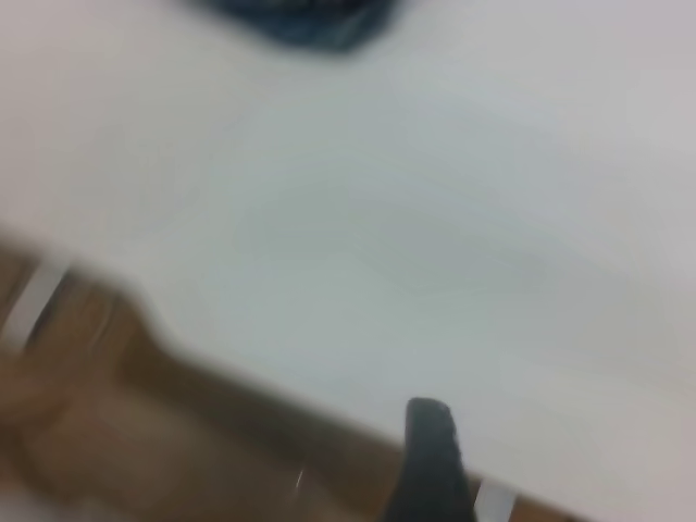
### How far is pixel (108, 146) from where the picture was taken?
46.9 centimeters

### How far is pixel (227, 374) from where the picture was taken?
40.3 centimeters

### How far is pixel (436, 313) from where the picture was taken?
40.9 centimeters

### How far is pixel (558, 172) from where the picture was taken?
43.6 centimeters

### How far is pixel (516, 161) from where the picture was taken?
44.2 centimeters

